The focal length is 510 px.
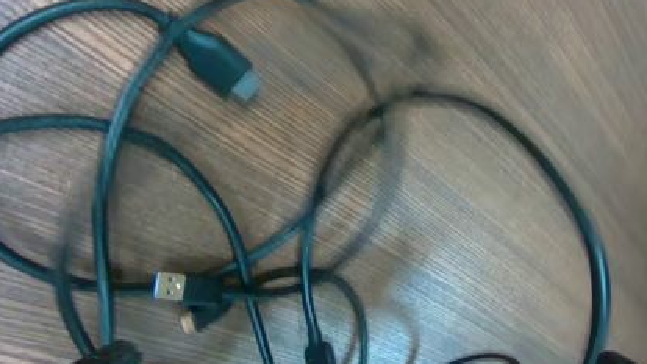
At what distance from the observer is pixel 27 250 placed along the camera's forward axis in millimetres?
220

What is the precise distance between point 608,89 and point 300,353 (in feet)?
1.223

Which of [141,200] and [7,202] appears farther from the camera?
[141,200]

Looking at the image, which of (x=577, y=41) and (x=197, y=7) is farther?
(x=577, y=41)

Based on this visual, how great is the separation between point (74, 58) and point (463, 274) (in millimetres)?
286

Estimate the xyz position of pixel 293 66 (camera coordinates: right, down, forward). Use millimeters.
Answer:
(-15, -62, 275)

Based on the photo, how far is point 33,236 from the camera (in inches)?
8.67

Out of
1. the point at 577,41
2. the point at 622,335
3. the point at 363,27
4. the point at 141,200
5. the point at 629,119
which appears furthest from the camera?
the point at 622,335

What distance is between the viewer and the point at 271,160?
27.5 cm

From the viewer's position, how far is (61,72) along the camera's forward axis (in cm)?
21.8

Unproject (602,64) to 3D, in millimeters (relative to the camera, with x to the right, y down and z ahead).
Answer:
(255, -108, 442)

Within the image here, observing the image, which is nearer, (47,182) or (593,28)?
(47,182)

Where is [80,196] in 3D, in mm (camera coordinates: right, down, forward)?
(-104, 6, 228)

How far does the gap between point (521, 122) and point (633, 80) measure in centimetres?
18.6

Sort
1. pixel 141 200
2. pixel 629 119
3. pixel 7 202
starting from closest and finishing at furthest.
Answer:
pixel 7 202 → pixel 141 200 → pixel 629 119

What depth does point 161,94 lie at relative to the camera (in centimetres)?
24.0

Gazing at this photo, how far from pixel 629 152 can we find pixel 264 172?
1.342 ft

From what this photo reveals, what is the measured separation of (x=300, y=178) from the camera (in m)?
0.286

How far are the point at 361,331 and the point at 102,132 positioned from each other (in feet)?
0.640

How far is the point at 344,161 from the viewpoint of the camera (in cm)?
30.1

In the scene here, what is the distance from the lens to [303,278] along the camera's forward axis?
293mm

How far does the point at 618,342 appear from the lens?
1.765 ft

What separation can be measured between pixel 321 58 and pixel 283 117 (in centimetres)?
4.0
